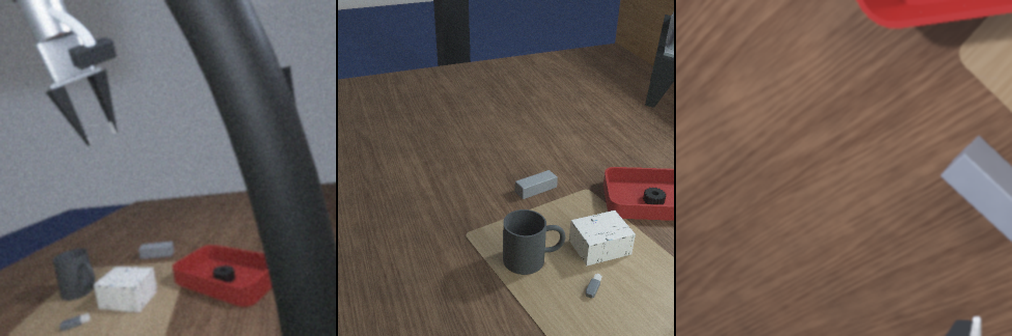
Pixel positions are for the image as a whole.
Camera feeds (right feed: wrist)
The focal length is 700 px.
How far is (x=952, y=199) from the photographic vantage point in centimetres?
58.2

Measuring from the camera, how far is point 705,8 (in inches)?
24.05

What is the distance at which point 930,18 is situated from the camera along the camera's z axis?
457 mm

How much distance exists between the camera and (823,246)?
2.293ft

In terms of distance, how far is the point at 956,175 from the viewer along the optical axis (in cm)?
52.6

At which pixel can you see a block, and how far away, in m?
(1003,194), 0.512 m
